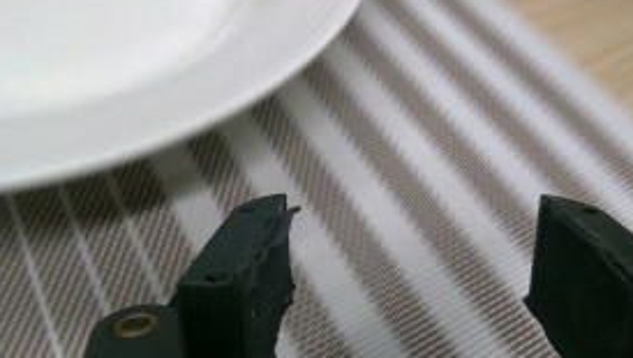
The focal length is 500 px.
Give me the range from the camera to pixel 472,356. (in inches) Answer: 4.7
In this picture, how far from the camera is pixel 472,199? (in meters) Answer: 0.147
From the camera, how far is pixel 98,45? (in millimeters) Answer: 180
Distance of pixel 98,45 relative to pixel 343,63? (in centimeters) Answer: 8.3
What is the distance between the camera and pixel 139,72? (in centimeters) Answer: 17.2
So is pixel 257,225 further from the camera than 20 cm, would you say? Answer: no
